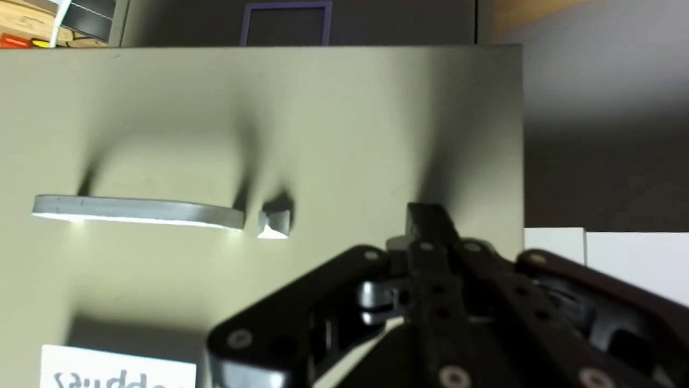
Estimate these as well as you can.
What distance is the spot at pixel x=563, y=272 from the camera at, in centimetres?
The spot at pixel x=563, y=272 sits about 11.2 cm away.

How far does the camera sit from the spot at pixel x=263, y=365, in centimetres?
It's about 8.4 cm away.

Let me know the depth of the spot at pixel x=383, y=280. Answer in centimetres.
The spot at pixel x=383, y=280 sits about 12.0 cm away.

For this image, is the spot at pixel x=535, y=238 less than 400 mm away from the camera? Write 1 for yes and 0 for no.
0

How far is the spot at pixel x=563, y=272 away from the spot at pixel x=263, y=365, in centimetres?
Approximately 8.5 cm.

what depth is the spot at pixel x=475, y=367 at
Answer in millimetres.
The spot at pixel x=475, y=367 sits about 71 mm away.

